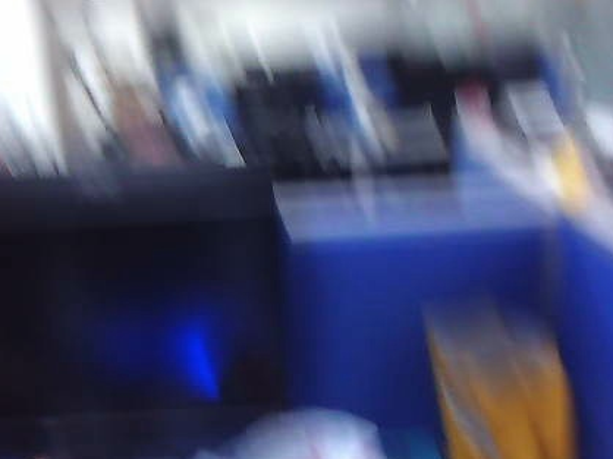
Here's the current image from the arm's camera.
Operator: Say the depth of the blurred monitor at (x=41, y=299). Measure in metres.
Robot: 0.807
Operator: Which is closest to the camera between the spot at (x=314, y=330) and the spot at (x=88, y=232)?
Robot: spot at (x=88, y=232)
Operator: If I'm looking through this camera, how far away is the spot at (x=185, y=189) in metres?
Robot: 0.774
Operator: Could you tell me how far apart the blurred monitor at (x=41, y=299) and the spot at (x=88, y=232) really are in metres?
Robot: 0.111
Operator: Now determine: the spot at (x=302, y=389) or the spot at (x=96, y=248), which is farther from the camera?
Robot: spot at (x=302, y=389)
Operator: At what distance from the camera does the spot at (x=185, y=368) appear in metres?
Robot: 0.841
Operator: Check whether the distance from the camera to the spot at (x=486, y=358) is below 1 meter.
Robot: Yes
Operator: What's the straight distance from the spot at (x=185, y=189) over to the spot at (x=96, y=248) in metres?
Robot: 0.133
